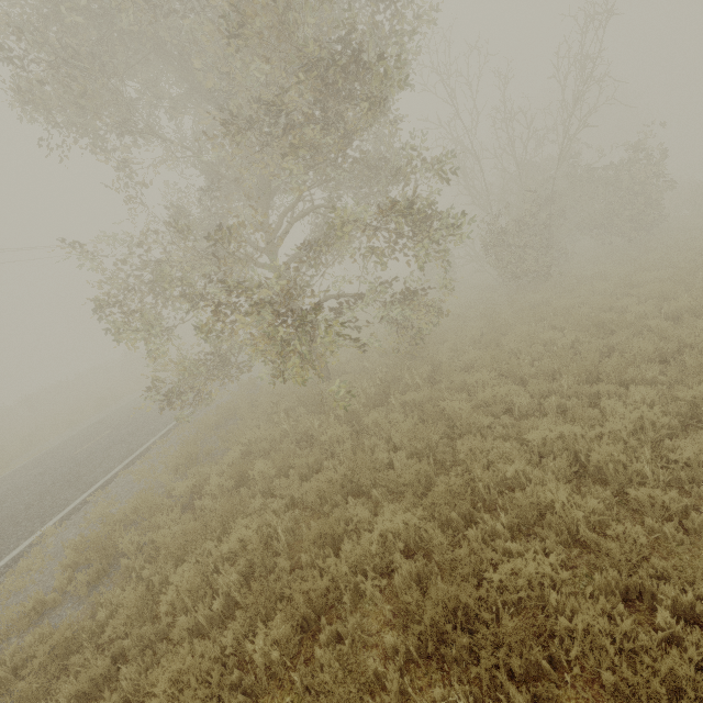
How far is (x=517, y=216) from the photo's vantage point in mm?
15281

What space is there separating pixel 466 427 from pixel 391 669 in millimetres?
4356

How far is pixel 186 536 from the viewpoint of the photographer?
6055 mm

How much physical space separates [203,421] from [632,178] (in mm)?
21361

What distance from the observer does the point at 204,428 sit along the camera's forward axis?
38.6ft

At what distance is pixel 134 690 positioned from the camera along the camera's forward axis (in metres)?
4.19

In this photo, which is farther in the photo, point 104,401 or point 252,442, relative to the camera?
point 104,401

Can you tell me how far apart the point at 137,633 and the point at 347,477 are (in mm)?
3617

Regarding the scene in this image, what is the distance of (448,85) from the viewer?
14.6 metres

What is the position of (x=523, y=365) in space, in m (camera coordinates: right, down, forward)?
(4.30, 0.34, 8.80)

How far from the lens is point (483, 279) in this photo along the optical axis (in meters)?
21.4

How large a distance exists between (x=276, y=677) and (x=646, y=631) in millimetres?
3796

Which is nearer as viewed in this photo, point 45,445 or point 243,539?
point 243,539

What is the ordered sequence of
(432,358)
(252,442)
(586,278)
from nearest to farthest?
1. (252,442)
2. (432,358)
3. (586,278)

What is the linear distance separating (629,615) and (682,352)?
6174mm

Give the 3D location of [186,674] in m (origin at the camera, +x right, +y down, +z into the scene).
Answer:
(-1.80, 3.51, 3.82)

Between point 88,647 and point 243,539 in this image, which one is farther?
point 243,539

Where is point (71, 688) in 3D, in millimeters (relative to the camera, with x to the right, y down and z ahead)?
(-3299, 3973, 4148)

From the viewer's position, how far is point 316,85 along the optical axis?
6332 mm

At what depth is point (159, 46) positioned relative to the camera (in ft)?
28.5

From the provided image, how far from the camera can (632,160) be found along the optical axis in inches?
631

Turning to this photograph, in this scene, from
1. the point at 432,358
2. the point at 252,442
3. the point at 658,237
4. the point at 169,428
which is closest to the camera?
the point at 252,442
